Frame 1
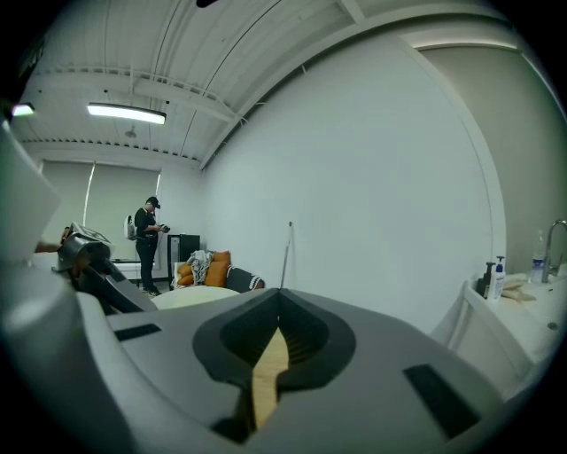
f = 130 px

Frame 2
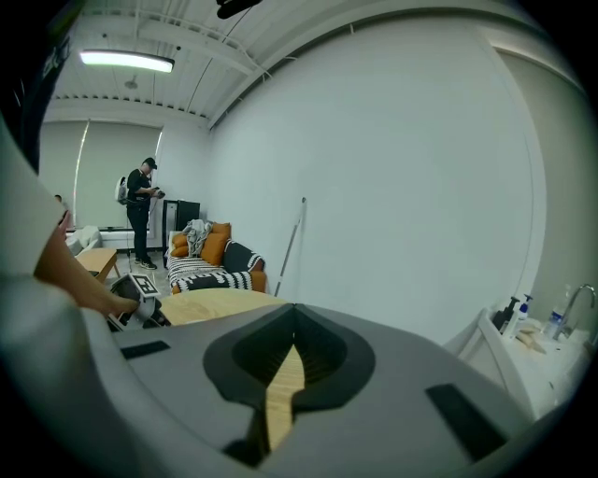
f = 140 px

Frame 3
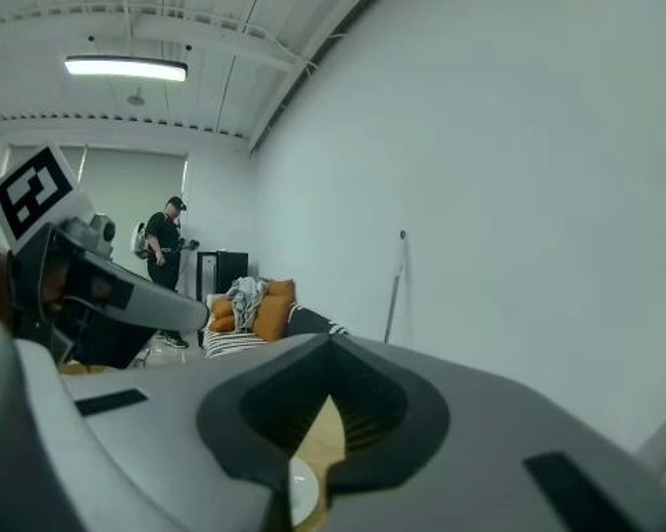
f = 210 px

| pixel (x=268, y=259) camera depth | 2.26 meters |
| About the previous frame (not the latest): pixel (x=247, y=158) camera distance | 1.31 meters |
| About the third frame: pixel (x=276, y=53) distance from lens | 1.18 meters |
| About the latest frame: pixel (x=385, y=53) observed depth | 0.73 meters |
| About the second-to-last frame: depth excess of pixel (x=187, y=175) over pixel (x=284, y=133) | 1.24 meters |
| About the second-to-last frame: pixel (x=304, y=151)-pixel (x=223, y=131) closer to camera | pixel (x=304, y=151) |
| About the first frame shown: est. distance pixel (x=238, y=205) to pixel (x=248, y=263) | 0.69 meters |
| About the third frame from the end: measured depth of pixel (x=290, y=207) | 0.98 meters |
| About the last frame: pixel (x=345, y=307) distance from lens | 1.11 meters |
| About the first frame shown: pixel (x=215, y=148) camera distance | 2.17 meters |
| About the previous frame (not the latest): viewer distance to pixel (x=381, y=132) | 0.53 meters |
